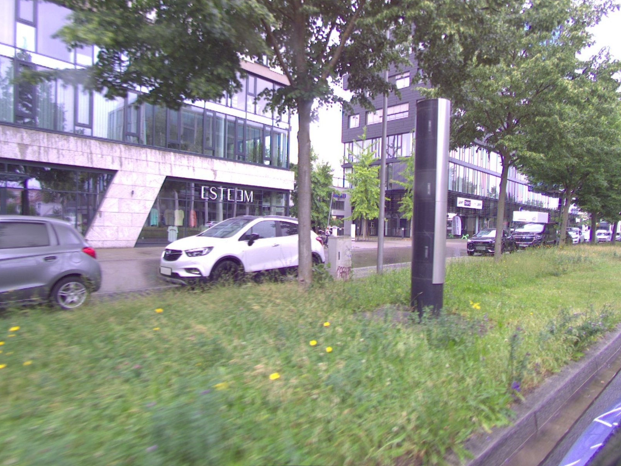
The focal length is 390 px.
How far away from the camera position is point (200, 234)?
9028 mm

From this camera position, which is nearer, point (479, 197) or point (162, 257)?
point (162, 257)

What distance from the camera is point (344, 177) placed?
4522cm

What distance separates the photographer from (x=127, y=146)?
1716cm

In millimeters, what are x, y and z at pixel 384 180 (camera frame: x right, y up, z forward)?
(1950, 1344, 10318)

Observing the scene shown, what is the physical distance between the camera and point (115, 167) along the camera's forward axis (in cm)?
1683

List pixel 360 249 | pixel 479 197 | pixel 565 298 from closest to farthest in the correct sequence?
1. pixel 565 298
2. pixel 360 249
3. pixel 479 197

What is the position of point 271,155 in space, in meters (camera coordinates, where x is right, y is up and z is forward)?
(-4.09, 7.63, 39.62)

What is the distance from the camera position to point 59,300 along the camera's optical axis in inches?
230

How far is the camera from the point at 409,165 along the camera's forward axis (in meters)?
38.1

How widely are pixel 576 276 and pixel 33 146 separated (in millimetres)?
18823

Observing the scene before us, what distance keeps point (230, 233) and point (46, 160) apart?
1147 cm

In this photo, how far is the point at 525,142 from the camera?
1206 cm

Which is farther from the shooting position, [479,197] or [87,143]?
[479,197]

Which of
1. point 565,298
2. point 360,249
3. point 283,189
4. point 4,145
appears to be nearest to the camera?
point 565,298

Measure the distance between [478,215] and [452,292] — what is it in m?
43.8

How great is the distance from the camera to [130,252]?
1497 centimetres

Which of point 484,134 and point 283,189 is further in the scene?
point 283,189

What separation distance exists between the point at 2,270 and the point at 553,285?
1056 cm

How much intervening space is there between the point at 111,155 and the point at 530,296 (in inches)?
648

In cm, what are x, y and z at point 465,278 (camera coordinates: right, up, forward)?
(365, -103, 929)

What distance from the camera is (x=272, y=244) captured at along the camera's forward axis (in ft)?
28.9

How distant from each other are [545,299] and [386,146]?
509 cm
